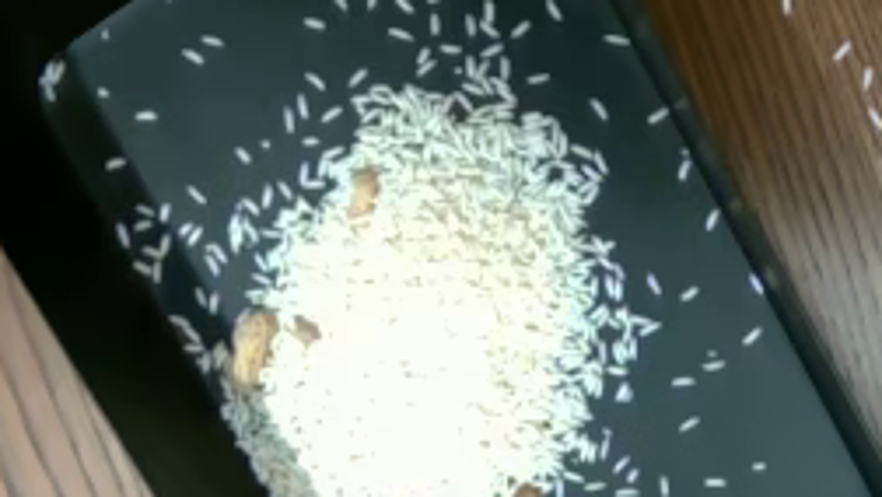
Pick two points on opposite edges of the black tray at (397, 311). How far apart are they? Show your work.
Actual size: about 19.2 cm
Edge pixels: (130, 452), (706, 148)
Size in the image = sqrt((706 - 130)^2 + (452 - 148)^2) = 651 px
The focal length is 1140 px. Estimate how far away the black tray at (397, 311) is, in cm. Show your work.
Distance from the camera = focal length * actual size / size in the image = 1140 * 19.2 / 651 = 33.6 cm
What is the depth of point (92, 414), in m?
0.371
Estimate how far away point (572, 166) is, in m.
0.324
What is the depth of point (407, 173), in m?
0.332
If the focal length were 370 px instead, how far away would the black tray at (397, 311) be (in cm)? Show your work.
Distance from the camera = focal length * actual size / size in the image = 370 * 19.2 / 651 = 10.9 cm
